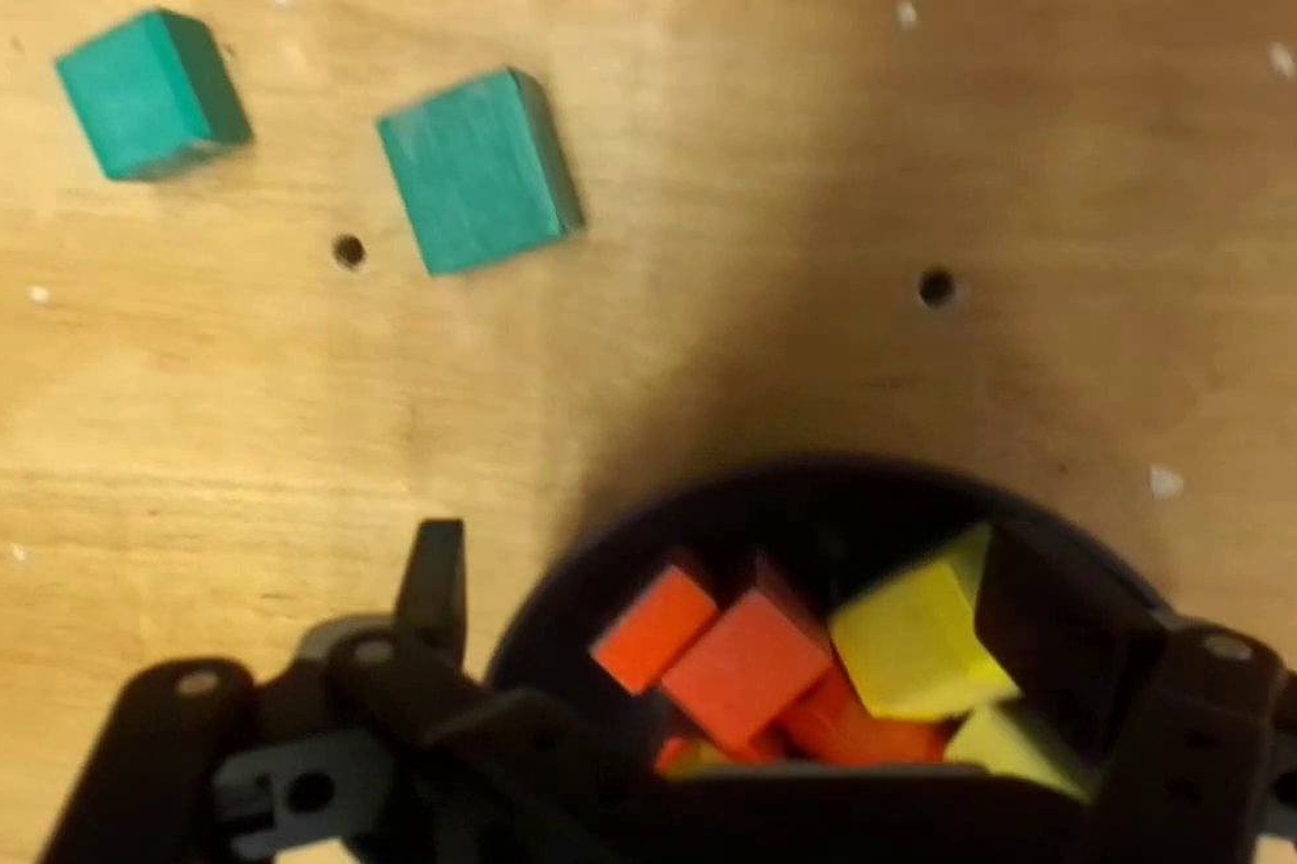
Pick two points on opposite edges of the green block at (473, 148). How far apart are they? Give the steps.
Physical size: about 4.1 cm
Endpoints: (452, 88), (511, 255)
Size in the image = sqrt((511 - 452)^2 + (255 - 88)^2) = 177 px
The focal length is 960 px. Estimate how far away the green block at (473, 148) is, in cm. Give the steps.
Depth = focal length * physical size / size in the image = 960 * 4.1 / 177 = 22.2 cm
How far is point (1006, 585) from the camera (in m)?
0.15
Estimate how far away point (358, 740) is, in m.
0.11
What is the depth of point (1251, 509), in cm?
24.6
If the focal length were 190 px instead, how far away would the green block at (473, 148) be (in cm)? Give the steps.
Depth = focal length * physical size / size in the image = 190 * 4.1 / 177 = 4.4 cm
